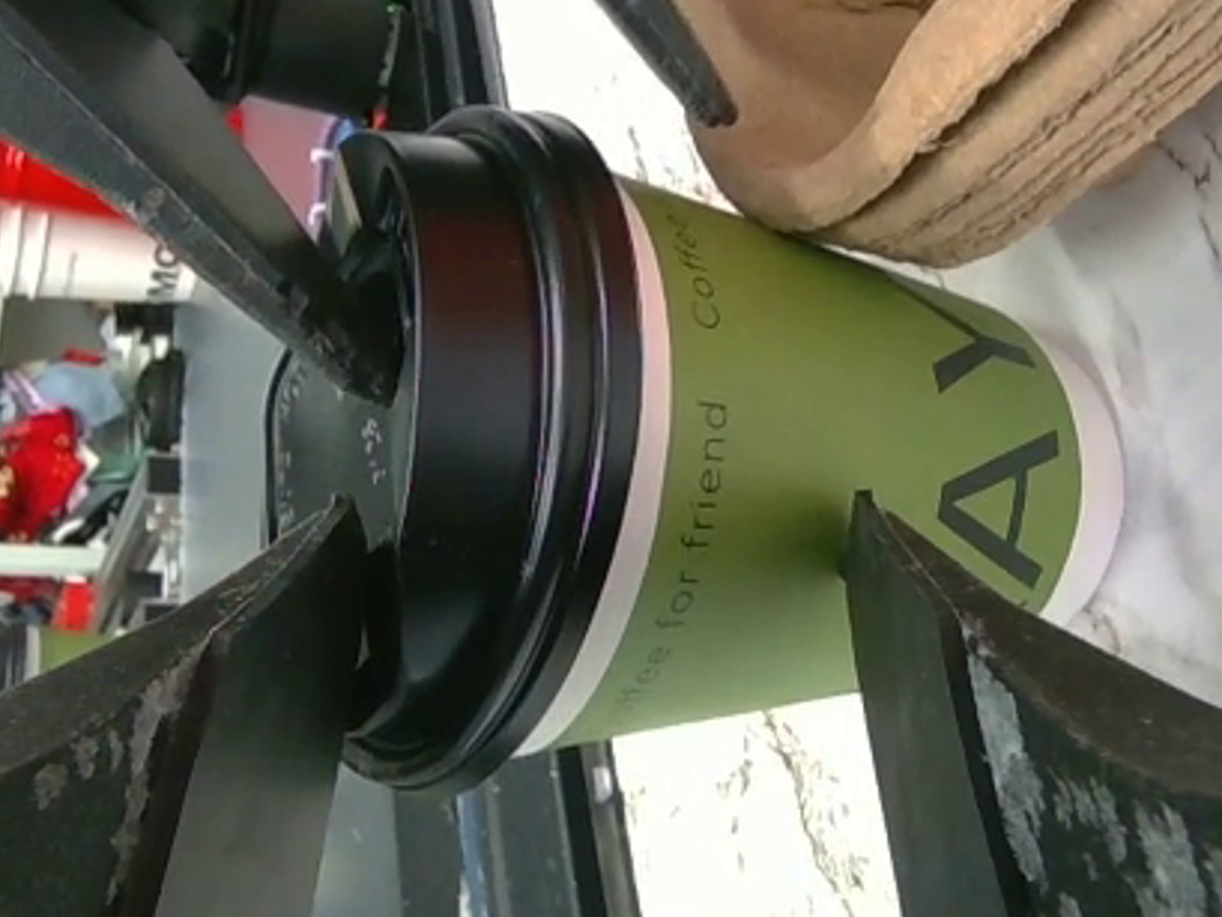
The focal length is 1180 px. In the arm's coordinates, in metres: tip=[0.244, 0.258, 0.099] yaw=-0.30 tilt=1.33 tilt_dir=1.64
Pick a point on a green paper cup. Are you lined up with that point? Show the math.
Green paper cup: pixel (844, 422)
Where the gripper would land, going straight down: (1071, 574)
Error right in the picture ≈ 0.018 m (measured in the arm's xy plane; from this camera angle, the point appears left of the landing spot)
Error up in the picture ≈ 0.014 m
Picture right, in the arm's axes = (cos(yaw), sin(yaw)) = (cos(-0.30), sin(-0.30)) = (0.955, -0.296)
Picture up, in the arm's axes = (-sin(yaw), cos(yaw)) = (0.296, 0.955)
Move = error right × picture right + error up × picture up = 0.018 × (0.955, -0.296) + 0.014 × (0.296, 0.955) = (0.021, 0.008) m
Goal = tip + move = (0.244, 0.258) + (0.021, 0.008) = (0.265, 0.266) m
Length of the move = √(0.021² + 0.008²) = 0.022 m
Lined up (within 0.02 m)? 0.022 ≥ 0.02, so no
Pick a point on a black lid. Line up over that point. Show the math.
Black lid: pixel (497, 443)
Where the gripper would land, going straight down: (1071, 574)
Error right in the picture ≈ 0.015 m (measured in the arm's xy plane; from this camera angle, the point appears left of the landing spot)
Error up in the picture ≈ 0.007 m
Picture right, in the arm's axes = (cos(yaw), sin(yaw)) = (cos(-0.30), sin(-0.30)) = (0.955, -0.296)
Picture up, in the arm's axes = (-sin(yaw), cos(yaw)) = (0.296, 0.955)
Move = error right × picture right + error up × picture up = 0.015 × (0.955, -0.296) + 0.007 × (0.296, 0.955) = (0.016, 0.002) m
Goal = tip + move = (0.244, 0.258) + (0.016, 0.002) = (0.260, 0.260) m
Length of the move = √(0.016² + 0.002²) = 0.016 m
Lined up already (within 0.02 m)? 0.016 < 0.02, so yes
